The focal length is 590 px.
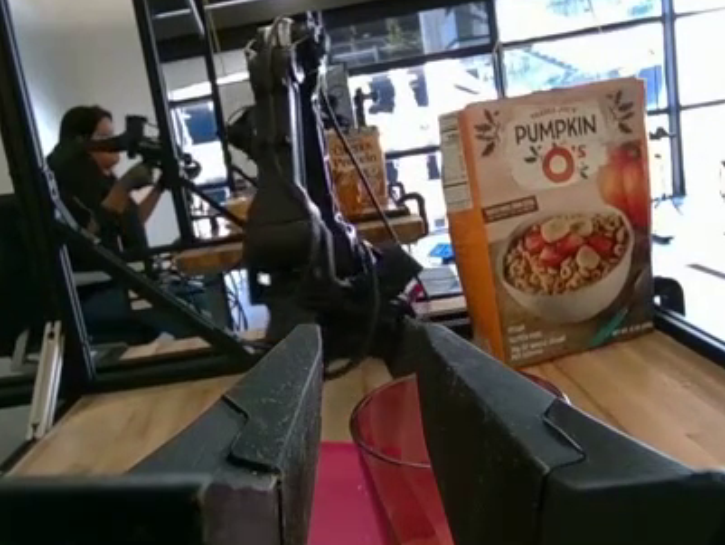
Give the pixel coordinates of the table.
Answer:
(131, 419)

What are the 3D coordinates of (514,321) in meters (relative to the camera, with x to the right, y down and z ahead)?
(0.163, 0.052, 0.648)

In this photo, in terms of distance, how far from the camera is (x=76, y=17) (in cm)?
353.1

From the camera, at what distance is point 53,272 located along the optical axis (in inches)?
28.62

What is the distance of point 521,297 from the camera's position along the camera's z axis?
25.44 inches

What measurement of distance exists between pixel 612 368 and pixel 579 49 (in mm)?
4215

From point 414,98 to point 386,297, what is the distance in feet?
12.92

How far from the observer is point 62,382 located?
0.76 meters

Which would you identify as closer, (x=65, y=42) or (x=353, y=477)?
(x=353, y=477)

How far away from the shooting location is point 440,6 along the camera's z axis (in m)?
4.20

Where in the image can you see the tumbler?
(395, 449)

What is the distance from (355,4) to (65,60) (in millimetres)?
1992

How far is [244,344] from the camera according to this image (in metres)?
0.77

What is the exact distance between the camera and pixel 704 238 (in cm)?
409.0

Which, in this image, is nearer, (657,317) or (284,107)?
(284,107)

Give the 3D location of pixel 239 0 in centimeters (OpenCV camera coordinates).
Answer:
(-83.2, -183.1, 388.6)

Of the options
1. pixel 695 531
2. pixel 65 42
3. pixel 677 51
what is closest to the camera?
pixel 695 531

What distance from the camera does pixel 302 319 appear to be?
0.55m

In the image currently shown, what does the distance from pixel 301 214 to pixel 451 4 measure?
4.16 m
